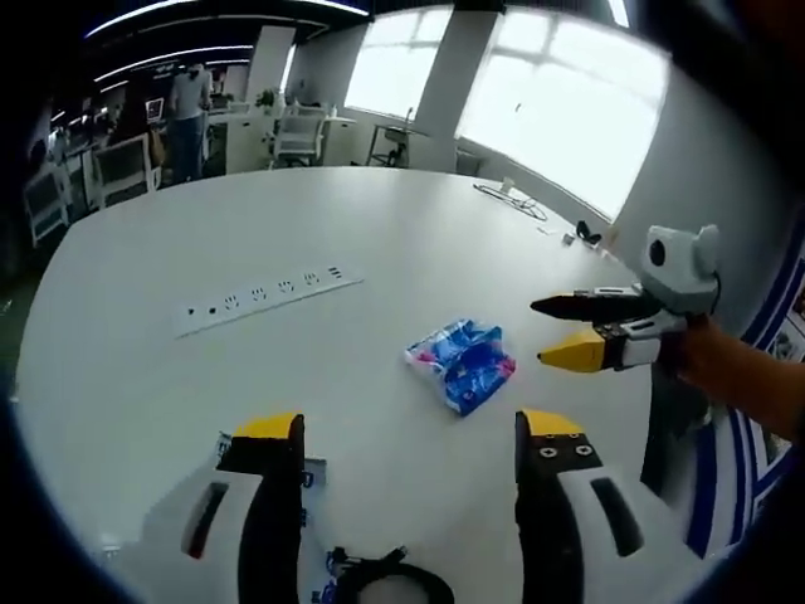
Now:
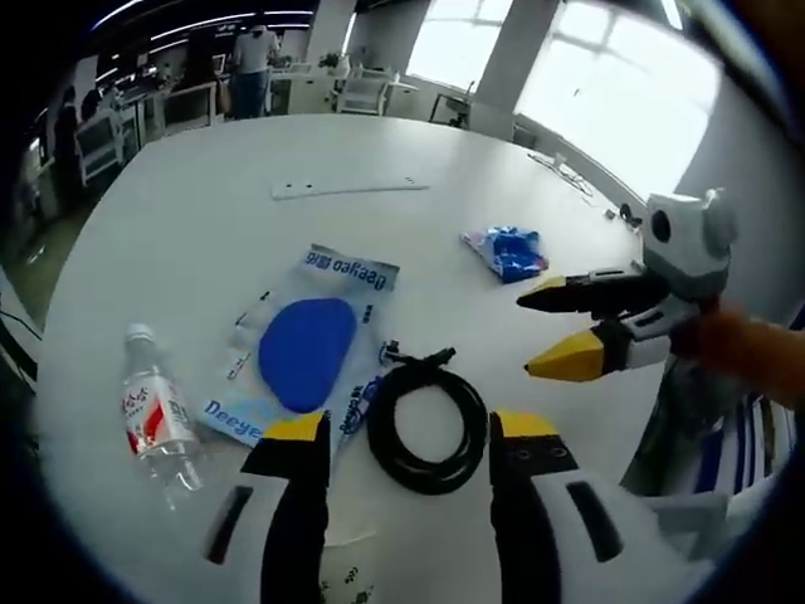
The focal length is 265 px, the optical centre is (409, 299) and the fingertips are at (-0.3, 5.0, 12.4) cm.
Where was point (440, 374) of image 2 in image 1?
[399, 566]
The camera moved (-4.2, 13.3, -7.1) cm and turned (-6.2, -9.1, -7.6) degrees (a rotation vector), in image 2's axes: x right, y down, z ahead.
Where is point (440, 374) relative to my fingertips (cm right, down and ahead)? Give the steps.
Match in image 1: (399, 566)
Lens distortion: too large to triangulate
Estimated depth ≈ 22.3 cm
Right of the camera ≈ 2.7 cm
Down from the camera ≈ 6.5 cm
From the fingertips = (right, down, depth) − fingertips = (2.7, 6.5, 22.3) − (-0.3, 5.0, 12.4) = (3.0, 1.5, 9.9) cm
Between the fingers? no
